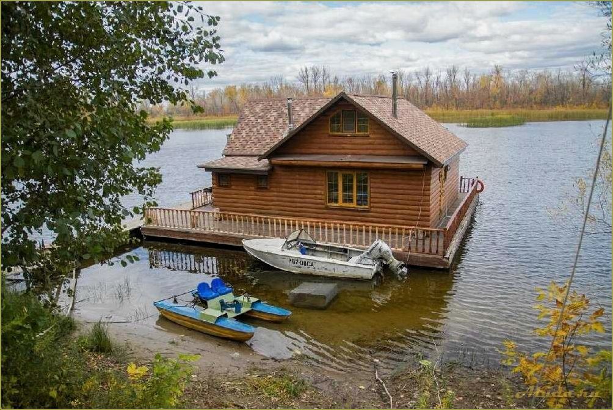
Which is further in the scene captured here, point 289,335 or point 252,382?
point 289,335

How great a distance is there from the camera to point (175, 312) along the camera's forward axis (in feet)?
38.7

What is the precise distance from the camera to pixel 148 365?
924 centimetres

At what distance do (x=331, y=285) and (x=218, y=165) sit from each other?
8452mm

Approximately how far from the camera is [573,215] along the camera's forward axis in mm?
21109

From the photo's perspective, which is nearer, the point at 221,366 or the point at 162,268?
the point at 221,366

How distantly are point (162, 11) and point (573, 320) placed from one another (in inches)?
434

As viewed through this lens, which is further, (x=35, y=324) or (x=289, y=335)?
(x=289, y=335)

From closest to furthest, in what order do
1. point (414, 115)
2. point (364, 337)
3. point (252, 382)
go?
point (252, 382) → point (364, 337) → point (414, 115)

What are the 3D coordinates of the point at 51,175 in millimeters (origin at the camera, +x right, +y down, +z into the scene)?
(-2830, -332, 5168)

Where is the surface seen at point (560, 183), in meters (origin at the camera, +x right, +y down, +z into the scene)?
(15.63, -1.32, 28.67)

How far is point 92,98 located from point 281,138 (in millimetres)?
14796

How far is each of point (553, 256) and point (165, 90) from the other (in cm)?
1456

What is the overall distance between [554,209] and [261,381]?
18.8 metres

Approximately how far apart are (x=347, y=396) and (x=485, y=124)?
67.7 m

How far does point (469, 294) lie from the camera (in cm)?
1323

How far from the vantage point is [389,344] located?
34.8 ft

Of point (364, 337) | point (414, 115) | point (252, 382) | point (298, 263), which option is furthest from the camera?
point (414, 115)

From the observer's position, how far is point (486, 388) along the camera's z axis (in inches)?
324

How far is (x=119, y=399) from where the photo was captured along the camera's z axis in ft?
20.1

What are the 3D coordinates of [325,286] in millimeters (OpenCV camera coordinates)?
(549, 2317, 13281)

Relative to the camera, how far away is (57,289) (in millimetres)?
6848

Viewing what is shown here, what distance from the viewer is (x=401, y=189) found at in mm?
16953
